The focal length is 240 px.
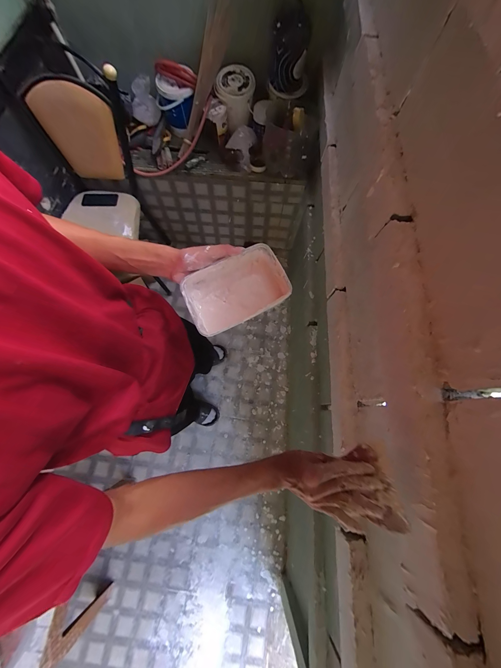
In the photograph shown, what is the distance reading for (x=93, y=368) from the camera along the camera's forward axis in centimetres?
28.1

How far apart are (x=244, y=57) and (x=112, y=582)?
2.43m

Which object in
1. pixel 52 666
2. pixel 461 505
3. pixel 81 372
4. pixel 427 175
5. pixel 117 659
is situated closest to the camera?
pixel 81 372

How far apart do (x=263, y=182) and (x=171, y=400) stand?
46.66 inches

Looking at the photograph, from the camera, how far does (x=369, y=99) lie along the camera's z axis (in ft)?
2.00

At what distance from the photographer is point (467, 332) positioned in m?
0.34

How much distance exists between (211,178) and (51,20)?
0.74 metres

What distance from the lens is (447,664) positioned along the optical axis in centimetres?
27.4

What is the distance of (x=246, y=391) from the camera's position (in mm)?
1443

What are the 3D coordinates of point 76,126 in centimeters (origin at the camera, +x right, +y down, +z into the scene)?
(-67.6, -80.8, 94.9)

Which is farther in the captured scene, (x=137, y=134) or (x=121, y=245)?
(x=137, y=134)

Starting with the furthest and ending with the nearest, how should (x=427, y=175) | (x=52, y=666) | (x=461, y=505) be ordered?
(x=52, y=666) > (x=427, y=175) > (x=461, y=505)

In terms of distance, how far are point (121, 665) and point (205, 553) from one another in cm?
51.1

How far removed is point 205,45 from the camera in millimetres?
1005

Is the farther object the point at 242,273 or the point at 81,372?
the point at 242,273

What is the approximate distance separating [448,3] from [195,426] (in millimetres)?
1619

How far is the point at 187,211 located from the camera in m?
1.42

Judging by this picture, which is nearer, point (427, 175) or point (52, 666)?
point (427, 175)

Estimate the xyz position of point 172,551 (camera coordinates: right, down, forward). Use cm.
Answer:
(-38.9, 108.1, 120.9)

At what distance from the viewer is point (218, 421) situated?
1.40m

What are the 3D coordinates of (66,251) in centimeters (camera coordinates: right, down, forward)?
(-20.1, -9.0, 26.6)

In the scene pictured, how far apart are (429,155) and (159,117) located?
1.30m

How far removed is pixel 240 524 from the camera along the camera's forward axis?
49.36 inches
